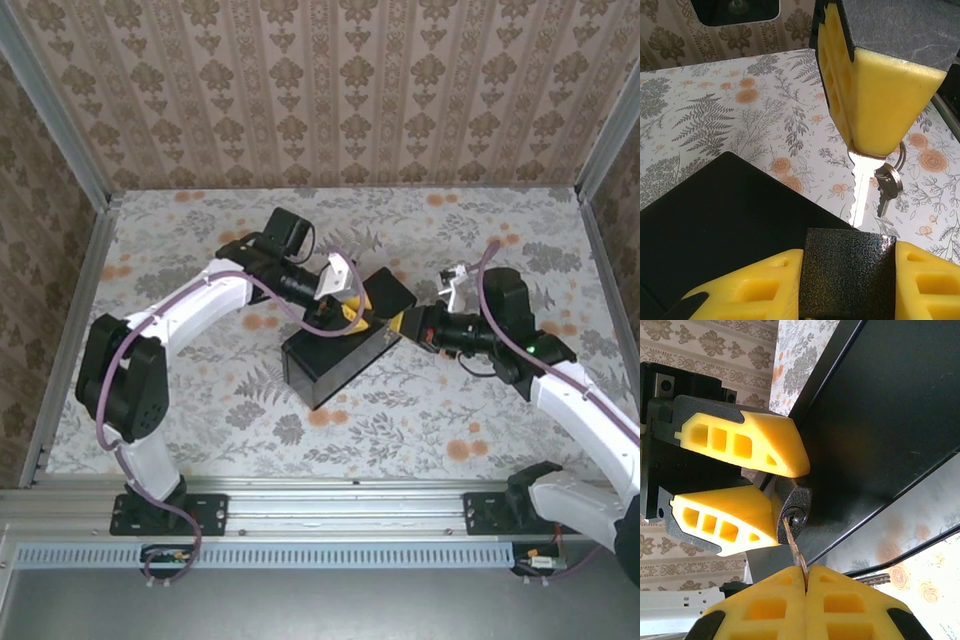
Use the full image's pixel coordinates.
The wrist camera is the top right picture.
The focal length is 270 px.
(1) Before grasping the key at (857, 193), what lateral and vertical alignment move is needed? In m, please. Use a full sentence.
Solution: Centering the claw on the key at (857, 193) means moving it 0.00 meters right and 0.02 meters up.
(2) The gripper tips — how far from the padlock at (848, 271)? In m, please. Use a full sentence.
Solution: Right now, the padlock at (848, 271) is 0.01 meters from the gripper tips.
